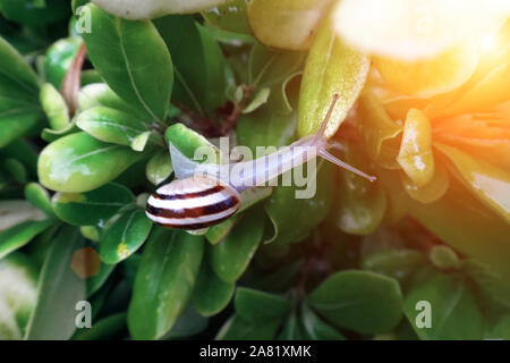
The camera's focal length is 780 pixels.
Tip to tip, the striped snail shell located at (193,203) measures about 2.0 centimeters.
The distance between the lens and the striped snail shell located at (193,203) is 16.4 centimeters.
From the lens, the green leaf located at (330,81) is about 16.0 centimeters away.
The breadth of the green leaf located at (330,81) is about 1.2 centimeters.
